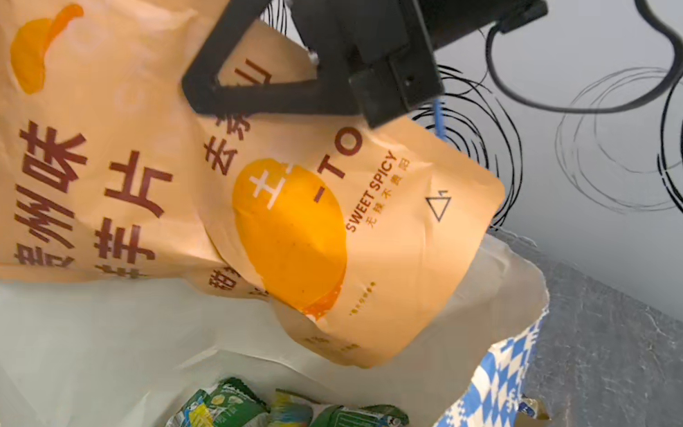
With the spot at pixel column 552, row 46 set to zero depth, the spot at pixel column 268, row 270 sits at -46.4 cm.
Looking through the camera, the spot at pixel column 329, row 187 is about 22.7 cm away.
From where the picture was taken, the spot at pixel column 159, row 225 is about 23.2 cm away.
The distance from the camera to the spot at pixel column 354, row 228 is 23.0 cm.
